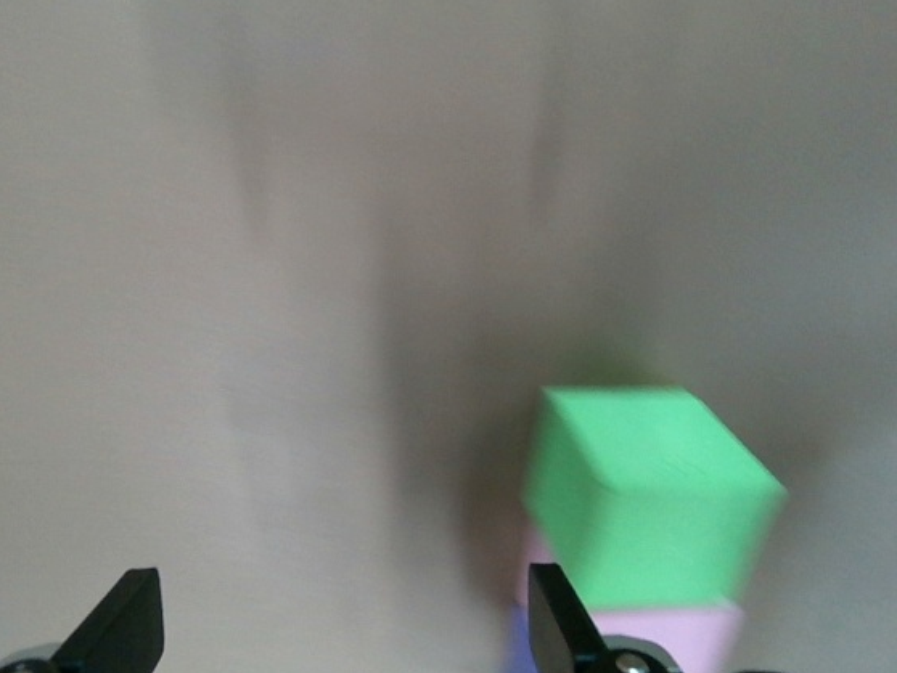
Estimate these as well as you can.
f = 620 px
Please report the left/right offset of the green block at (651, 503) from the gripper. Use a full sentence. The lateral move that lines the hand up with the green block at (651, 503) is 9.3 centimetres right.
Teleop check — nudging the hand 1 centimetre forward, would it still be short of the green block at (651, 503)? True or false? true
